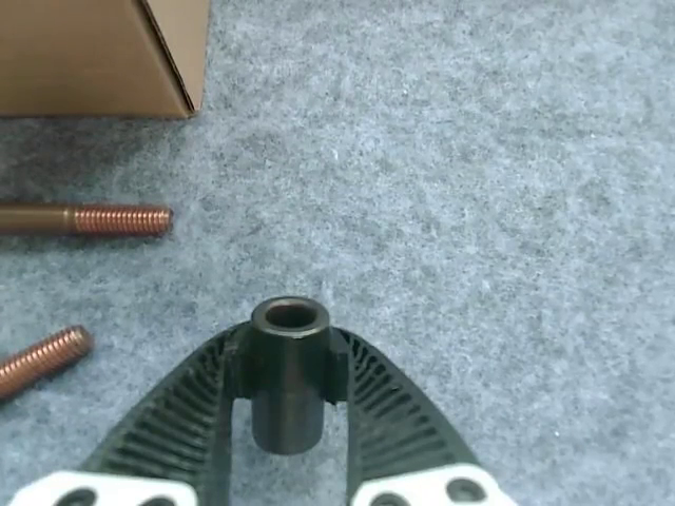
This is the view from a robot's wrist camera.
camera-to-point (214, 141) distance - 15.5 cm
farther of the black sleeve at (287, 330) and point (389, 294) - point (389, 294)
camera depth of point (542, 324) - 13.9 cm
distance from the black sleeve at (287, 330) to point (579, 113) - 12.2 cm
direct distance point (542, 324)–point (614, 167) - 5.7 cm
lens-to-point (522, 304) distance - 14.1 cm
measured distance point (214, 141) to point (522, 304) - 10.7 cm
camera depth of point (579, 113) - 15.8 cm
